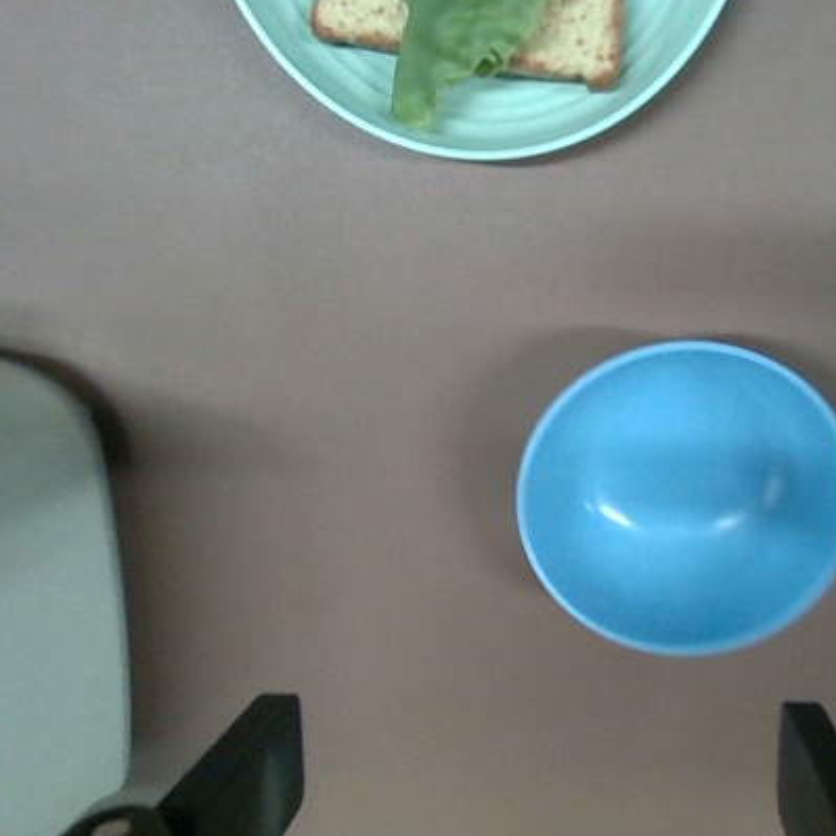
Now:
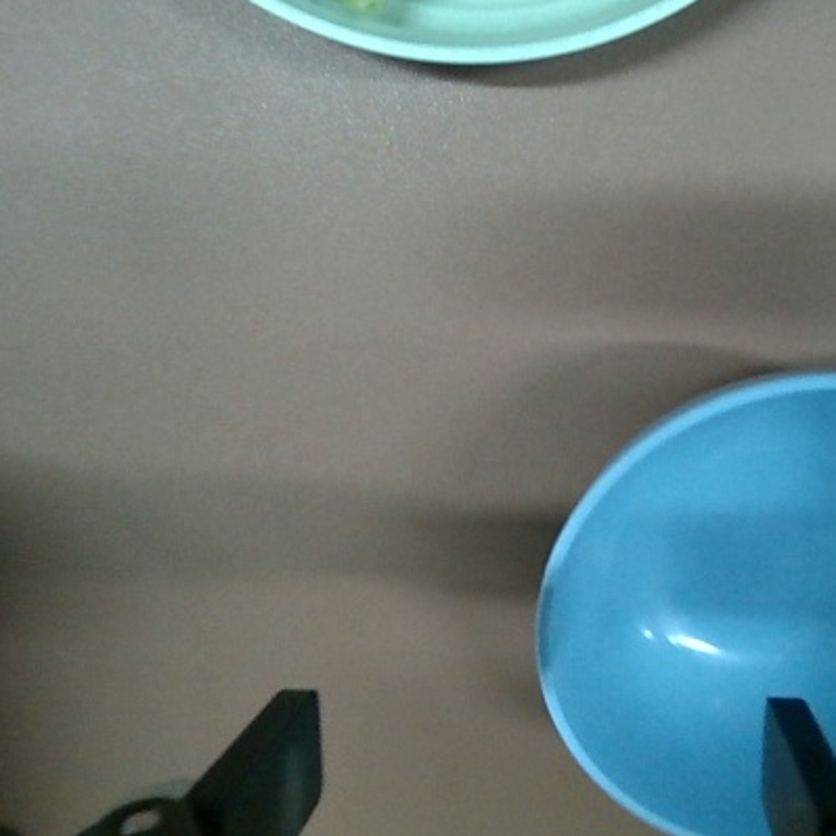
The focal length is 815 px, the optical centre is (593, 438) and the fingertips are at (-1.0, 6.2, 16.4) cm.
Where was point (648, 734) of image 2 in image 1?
[593, 577]
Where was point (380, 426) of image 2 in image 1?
[421, 379]
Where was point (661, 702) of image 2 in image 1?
[600, 558]
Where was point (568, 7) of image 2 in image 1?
[540, 123]
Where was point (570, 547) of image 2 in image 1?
[537, 449]
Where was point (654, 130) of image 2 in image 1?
[597, 195]
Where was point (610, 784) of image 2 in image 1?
[573, 609]
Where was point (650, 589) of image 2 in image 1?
[591, 484]
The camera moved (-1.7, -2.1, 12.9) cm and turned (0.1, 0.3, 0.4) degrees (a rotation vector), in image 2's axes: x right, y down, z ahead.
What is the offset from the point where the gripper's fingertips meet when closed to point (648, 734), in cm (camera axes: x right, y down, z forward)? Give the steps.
Same point in image 1: (593, 577)
Lens distortion: small
Without the rotation = (593, 577) rotated by (-0.1, -0.3, -0.4) degrees = (590, 578)
Disparity in y = 578 - 734 = -156 px
Pixels from centre = 578 - 438 = 140 px
Depth = (focal length · move down - pixels from centre · move ahead) / disparity = (815 · (-2.1) - 140 · 12.9) / (-156) = (-1711.5 - 1806) / (-156) = -3517.5 / (-156) = 22.5 cm
Right of the camera = (x - centre x) · depth / focal length = (648 - 593) · 22.5 / 815 = 1.5 cm
Down from the camera = (y - centre y) · depth / focal length = (734 - 438) · 22.5 / 815 = 8.2 cm
Offset = (right, down, depth) - fingertips = (1.5, 8.2, 22.5) - (-1.0, 6.2, 16.4) = (2.5, 2.0, 6.1) cm
Between the fingers? no
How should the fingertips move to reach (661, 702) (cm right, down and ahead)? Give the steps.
Same point in image 1: (600, 558)
Lens distortion: small
Without the rotation = (600, 558) rotated by (-0.1, -0.3, -0.4) degrees = (597, 559)
Disparity in y = 559 - 702 = -143 px
Pixels from centre = 559 - 438 = 121 px
Depth = (focal length · move down - pixels from centre · move ahead) / disparity = (815 · (-2.1) - 121 · 12.9) / (-143) = (-1711.5 - 1560.9) / (-143) = -3272.4 / (-143) = 22.9 cm
Right of the camera = (x - centre x) · depth / focal length = (661 - 593) · 22.9 / 815 = 1.9 cm
Down from the camera = (y - centre y) · depth / focal length = (702 - 438) · 22.9 / 815 = 7.4 cm
Offset = (right, down, depth) - fingertips = (1.9, 7.4, 22.9) - (-1.0, 6.2, 16.4) = (2.9, 1.2, 6.5) cm
Between the fingers? no
